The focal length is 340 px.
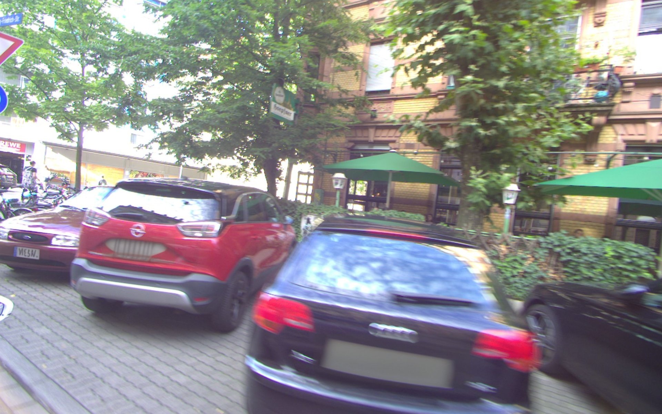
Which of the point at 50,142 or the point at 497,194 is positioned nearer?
the point at 497,194

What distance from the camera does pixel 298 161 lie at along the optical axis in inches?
329

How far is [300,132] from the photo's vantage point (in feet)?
29.1

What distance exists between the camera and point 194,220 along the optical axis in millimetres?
3368

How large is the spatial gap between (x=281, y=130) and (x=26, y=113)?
8413mm

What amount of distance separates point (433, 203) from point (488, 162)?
12.7 ft

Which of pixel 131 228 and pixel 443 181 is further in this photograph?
pixel 443 181

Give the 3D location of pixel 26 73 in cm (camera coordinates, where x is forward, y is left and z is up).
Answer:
(1013, 910, 408)

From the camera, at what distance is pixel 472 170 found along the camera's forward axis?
7.88m

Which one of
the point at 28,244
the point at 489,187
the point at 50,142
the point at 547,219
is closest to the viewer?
the point at 28,244

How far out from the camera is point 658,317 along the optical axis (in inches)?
95.3

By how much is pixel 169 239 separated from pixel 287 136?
19.5 feet

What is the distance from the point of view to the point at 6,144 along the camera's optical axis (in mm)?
26200

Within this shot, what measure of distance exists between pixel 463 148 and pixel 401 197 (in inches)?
163

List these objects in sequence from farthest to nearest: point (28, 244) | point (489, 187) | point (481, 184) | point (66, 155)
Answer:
1. point (66, 155)
2. point (489, 187)
3. point (481, 184)
4. point (28, 244)

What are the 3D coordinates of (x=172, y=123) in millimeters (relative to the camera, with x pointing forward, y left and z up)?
(8788, 4132, 2308)

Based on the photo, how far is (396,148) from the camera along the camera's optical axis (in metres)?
12.0

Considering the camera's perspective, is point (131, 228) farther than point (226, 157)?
No

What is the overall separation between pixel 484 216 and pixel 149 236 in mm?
7140

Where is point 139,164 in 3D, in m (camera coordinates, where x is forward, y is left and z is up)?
(30.34, 17.20, 4.48)

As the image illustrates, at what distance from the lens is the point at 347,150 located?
42.7 ft

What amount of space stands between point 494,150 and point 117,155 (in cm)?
2973

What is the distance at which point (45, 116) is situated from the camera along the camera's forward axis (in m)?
11.6
